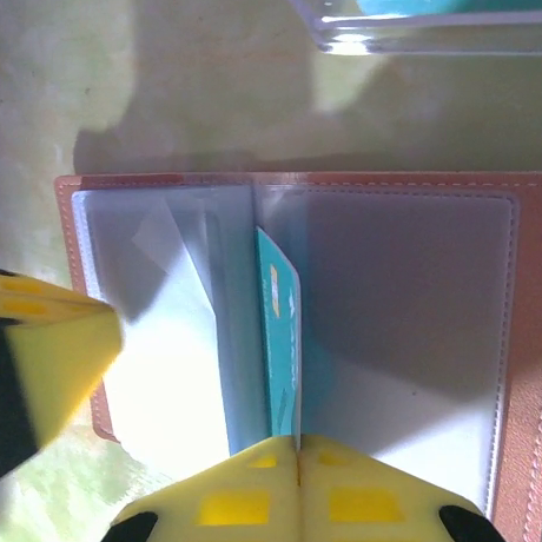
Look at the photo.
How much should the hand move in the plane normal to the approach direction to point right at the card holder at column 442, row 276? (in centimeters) 3.2 cm to the right, then 3.0 cm up
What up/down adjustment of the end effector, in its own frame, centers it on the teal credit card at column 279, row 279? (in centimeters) 2.5 cm up
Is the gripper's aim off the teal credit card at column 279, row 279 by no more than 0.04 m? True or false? True
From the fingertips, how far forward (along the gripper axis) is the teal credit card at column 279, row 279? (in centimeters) 3.3 cm
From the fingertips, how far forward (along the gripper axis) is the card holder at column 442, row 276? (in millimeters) 23 mm
